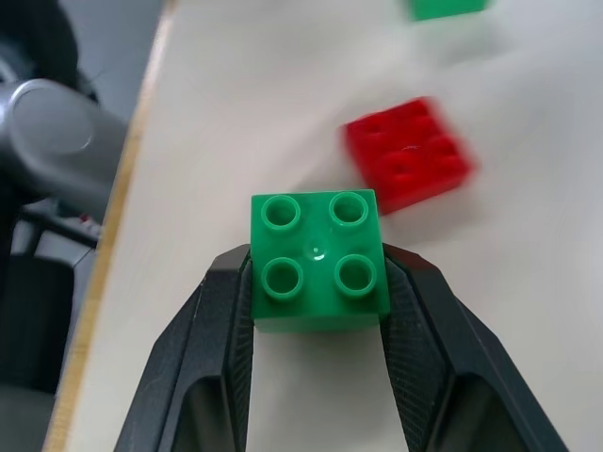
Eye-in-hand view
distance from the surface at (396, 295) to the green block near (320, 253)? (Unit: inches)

approximately 0.7 in

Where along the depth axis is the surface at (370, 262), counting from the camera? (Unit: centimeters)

approximately 8.1 cm

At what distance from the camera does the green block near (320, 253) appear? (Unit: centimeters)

approximately 8.5 cm

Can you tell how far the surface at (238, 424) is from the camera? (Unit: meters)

approximately 0.067 m

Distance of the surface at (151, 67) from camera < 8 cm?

no

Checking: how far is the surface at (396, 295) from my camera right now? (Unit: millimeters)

approximately 77 mm

